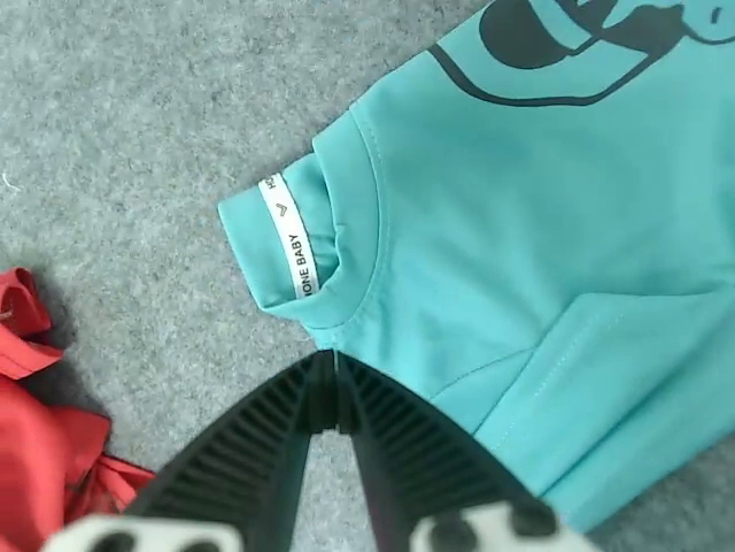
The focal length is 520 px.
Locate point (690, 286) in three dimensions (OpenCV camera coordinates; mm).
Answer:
(126, 4, 201)

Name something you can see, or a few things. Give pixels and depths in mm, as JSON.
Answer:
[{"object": "teal shirt", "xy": [517, 230], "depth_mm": 207}]

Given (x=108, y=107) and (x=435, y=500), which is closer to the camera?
(x=435, y=500)

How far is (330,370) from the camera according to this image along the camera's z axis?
0.414 ft

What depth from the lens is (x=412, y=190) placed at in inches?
8.15

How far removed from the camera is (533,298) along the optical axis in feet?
0.677

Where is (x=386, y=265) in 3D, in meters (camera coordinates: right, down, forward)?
(0.009, -0.005, 0.209)

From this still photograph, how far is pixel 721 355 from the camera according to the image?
19.8 cm

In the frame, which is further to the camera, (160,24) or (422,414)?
(160,24)

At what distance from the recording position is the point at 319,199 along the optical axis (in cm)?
20.3

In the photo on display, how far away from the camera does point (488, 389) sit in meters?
0.208

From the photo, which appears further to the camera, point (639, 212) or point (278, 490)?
point (639, 212)

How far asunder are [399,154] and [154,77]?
12.9 centimetres

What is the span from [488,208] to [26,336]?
0.231 metres

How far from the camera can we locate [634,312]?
19.6 cm

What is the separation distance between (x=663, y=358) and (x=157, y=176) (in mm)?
232

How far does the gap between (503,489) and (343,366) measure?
0.173 ft

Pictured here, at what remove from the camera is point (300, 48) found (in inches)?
9.06
